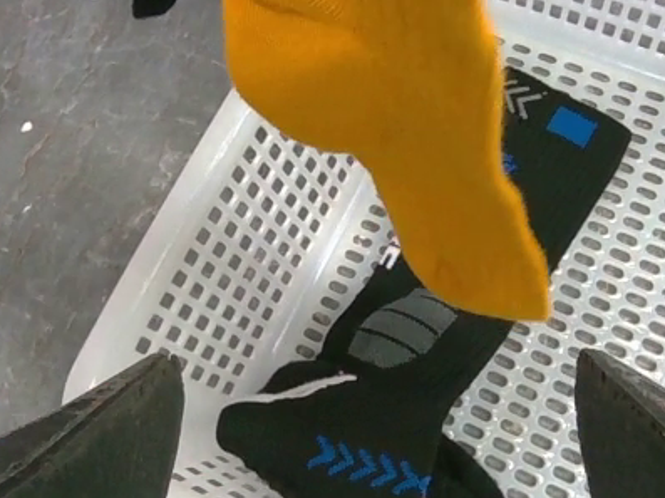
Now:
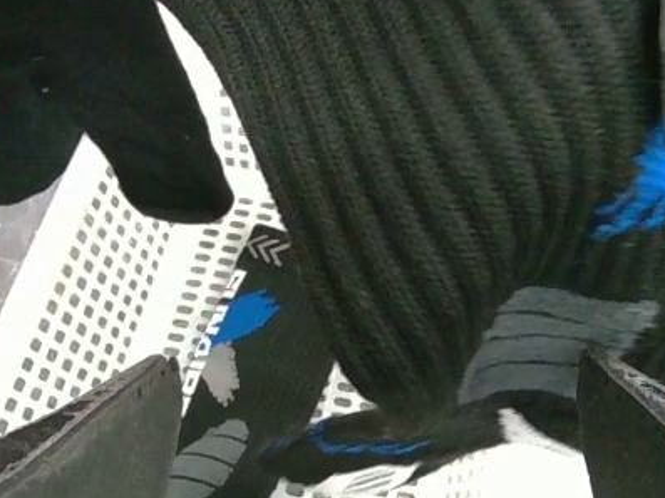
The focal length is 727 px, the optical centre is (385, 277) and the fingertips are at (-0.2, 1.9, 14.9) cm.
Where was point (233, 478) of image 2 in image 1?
[438, 349]
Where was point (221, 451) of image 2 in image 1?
[428, 316]
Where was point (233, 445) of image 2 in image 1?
[442, 311]
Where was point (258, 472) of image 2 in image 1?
[465, 348]
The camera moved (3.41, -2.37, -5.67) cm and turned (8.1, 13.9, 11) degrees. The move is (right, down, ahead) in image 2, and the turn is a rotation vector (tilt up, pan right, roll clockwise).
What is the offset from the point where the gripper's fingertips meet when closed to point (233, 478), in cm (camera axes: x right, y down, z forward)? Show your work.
Same point in image 1: (438, 349)
Lens distortion: small
With the camera's turn undone = (438, 349) rotated by (-8.1, -13.9, -11) degrees = (284, 461)
Disparity in x = 284 - 233 = 51 px
Pixels from centre = 284 - 385 = -101 px
Depth = (focal length · move right - pixels from centre · move ahead) / disparity = (727 · 3.41 - (-101) · (-5.67)) / 51 = (2479.07 - 572.67) / 51 = 1906.4 / 51 = 37.4 cm
Right of the camera = (x - centre x) · depth / focal length = (233 - 385) · 37.4 / 727 = -7.8 cm
Down from the camera = (y - centre y) · depth / focal length = (478 - 277) · 37.4 / 727 = 10.3 cm
Offset = (right, down, depth) - fingertips = (-7.8, 10.3, 37.4) - (-0.2, 1.9, 14.9) = (-7.6, 8.4, 22.5) cm
Between the fingers? no
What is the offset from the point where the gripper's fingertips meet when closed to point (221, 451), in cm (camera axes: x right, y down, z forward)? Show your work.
Same point in image 1: (428, 316)
Lens distortion: small
With the camera's turn undone = (428, 316) rotated by (-8.1, -13.9, -11) degrees = (267, 430)
Disparity in x = 267 - 221 = 46 px
Pixels from centre = 267 - 385 = -118 px
Depth = (focal length · move right - pixels from centre · move ahead) / disparity = (727 · 3.41 - (-118) · (-5.67)) / 46 = (2479.07 - 669.06) / 46 = 1810.01 / 46 = 39.3 cm
Right of the camera = (x - centre x) · depth / focal length = (221 - 385) · 39.3 / 727 = -8.9 cm
Down from the camera = (y - centre y) · depth / focal length = (451 - 277) · 39.3 / 727 = 9.4 cm
Offset = (right, down, depth) - fingertips = (-8.9, 9.4, 39.3) - (-0.2, 1.9, 14.9) = (-8.7, 7.5, 24.4) cm
Between the fingers? no
